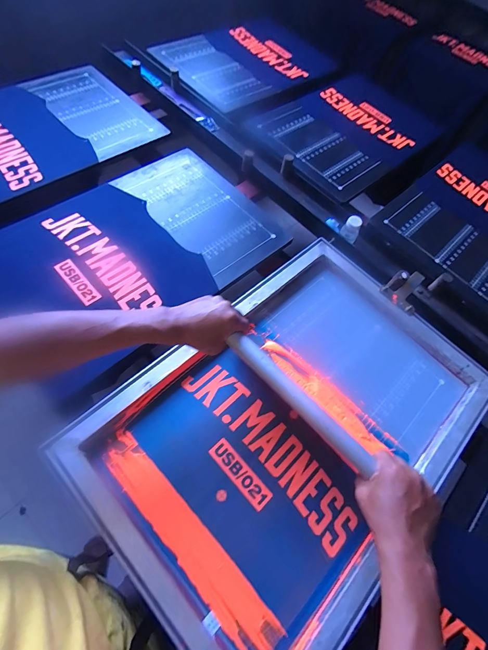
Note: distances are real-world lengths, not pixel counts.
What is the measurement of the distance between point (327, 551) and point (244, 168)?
0.82 metres

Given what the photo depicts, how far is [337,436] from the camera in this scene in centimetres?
40.0

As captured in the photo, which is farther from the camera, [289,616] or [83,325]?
[289,616]

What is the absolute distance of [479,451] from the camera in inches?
22.82

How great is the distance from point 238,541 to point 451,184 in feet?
3.44

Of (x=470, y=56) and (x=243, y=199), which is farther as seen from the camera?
(x=470, y=56)

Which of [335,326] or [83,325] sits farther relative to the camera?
[335,326]

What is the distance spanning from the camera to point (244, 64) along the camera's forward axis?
3.456 ft

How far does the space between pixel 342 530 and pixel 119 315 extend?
1.502 ft

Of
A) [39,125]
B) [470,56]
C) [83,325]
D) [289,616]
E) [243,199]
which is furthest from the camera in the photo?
[470,56]

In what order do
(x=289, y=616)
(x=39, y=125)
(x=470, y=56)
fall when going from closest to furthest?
(x=289, y=616)
(x=39, y=125)
(x=470, y=56)

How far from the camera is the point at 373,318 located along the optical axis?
65.9cm

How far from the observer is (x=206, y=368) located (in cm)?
57.0

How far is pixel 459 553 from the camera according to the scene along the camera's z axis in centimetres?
48.6

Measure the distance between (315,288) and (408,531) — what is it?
0.46 m

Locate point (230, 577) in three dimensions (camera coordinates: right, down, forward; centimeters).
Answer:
(-1.8, 35.1, 43.6)

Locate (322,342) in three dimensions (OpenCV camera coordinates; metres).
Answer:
(0.158, 0.035, 0.630)

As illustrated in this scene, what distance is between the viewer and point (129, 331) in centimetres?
39.5

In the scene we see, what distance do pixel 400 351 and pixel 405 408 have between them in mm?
114

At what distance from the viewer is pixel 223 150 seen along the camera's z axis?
85.5 centimetres

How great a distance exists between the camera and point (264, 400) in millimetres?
560

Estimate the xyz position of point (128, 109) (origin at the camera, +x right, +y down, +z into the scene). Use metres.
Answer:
(-0.320, -0.600, 0.873)

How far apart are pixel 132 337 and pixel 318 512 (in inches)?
15.23
